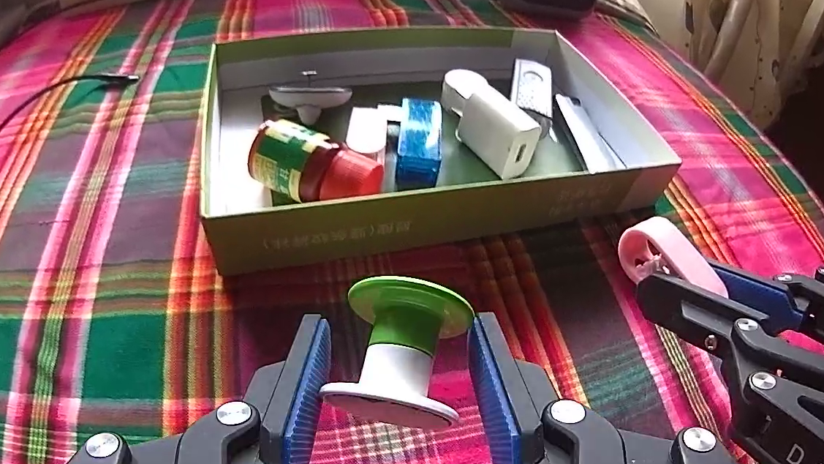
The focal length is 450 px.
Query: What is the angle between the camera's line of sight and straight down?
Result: 41°
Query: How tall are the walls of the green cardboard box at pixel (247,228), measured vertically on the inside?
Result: 3cm
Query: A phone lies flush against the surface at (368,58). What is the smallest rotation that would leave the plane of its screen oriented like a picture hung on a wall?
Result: 11°
